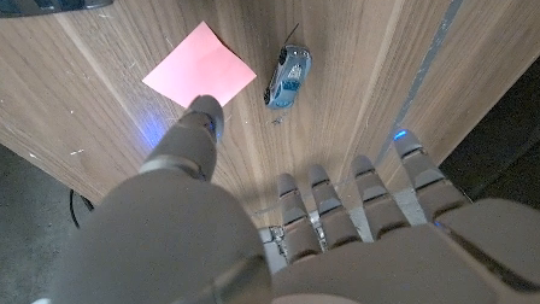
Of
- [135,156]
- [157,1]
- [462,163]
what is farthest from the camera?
[462,163]

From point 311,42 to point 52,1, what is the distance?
201 mm

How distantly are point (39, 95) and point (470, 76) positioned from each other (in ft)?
1.797

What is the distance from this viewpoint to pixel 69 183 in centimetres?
32.6

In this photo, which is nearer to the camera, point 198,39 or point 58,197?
point 198,39

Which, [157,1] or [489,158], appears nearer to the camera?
[157,1]

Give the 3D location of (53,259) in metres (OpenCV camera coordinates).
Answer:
(-0.645, 0.301, 0.828)

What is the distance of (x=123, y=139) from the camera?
11.83 inches

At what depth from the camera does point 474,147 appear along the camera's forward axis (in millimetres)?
631

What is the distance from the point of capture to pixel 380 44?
0.309 metres

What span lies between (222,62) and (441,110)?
421 millimetres

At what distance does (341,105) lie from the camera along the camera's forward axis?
1.231ft

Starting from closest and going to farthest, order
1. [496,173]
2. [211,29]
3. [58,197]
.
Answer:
[211,29] → [496,173] → [58,197]

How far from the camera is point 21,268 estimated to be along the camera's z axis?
31.90 inches

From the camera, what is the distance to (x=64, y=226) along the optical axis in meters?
0.876

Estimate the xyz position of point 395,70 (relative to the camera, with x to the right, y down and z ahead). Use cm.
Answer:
(16.7, -9.7, 35.2)

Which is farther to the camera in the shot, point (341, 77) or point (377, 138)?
point (377, 138)

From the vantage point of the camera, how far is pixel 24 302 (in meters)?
0.770

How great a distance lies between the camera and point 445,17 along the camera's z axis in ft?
1.013

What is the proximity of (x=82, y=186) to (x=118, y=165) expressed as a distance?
0.053 m

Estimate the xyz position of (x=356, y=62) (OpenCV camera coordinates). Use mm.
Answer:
(103, -96, 320)

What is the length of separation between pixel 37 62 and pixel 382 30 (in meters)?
0.311

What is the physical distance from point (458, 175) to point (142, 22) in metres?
0.792
